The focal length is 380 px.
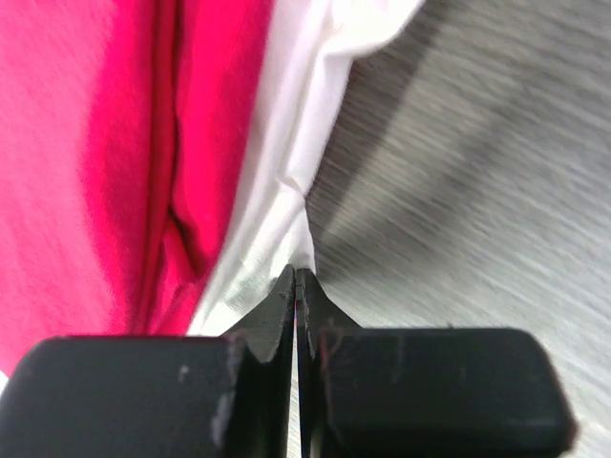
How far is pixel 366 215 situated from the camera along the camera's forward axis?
127 mm

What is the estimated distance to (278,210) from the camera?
0.114 m

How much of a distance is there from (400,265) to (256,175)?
0.206 ft

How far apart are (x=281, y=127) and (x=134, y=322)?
0.062 m

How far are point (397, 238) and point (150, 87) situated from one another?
0.293 feet

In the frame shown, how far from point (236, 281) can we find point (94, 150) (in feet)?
0.236

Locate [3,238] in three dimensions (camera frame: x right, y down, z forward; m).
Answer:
(-0.087, 0.002, 0.107)

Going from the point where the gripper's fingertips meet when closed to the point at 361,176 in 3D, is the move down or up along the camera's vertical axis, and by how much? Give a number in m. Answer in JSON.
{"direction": "up", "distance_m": 0.036}

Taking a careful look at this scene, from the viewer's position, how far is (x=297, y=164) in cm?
10.4

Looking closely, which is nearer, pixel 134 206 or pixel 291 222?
pixel 134 206

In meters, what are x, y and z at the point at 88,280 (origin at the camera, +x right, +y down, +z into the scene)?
(-0.052, 0.012, 0.089)

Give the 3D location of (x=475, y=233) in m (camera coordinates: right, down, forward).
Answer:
(0.051, 0.001, 0.112)

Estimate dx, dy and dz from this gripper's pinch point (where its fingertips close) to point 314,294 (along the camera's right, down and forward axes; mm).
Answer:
(6, 1, -37)

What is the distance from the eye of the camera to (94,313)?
0.309 feet

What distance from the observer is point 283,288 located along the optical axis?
12.0 cm

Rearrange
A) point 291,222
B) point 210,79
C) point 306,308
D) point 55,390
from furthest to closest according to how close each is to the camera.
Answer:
point 291,222
point 306,308
point 210,79
point 55,390

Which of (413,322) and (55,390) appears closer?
(55,390)

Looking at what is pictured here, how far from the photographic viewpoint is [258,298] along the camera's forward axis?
13.7 centimetres

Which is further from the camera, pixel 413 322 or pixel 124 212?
pixel 413 322

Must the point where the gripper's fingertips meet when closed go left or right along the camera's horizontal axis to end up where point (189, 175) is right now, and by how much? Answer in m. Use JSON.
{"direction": "left", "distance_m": 0.020}

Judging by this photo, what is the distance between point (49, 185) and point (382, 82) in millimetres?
89

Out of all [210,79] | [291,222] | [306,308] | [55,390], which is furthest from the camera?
[291,222]

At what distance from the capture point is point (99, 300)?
9.0 cm

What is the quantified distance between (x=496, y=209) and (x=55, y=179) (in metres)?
0.112

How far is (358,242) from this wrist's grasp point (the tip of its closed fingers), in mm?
30

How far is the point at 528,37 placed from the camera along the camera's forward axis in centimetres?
8.6

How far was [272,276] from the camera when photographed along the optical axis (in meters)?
0.133
